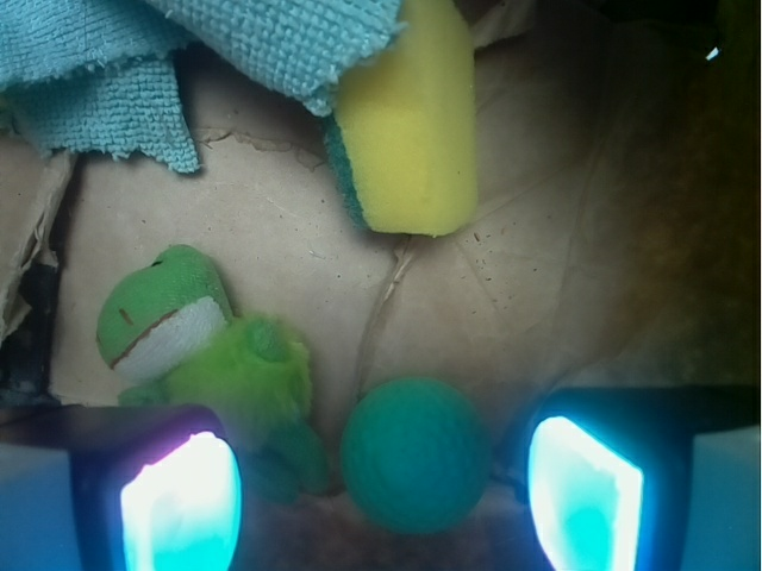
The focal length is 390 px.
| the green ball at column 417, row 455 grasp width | 43 mm |
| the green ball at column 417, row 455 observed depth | 104 mm |
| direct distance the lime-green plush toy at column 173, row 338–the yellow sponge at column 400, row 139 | 76 mm |
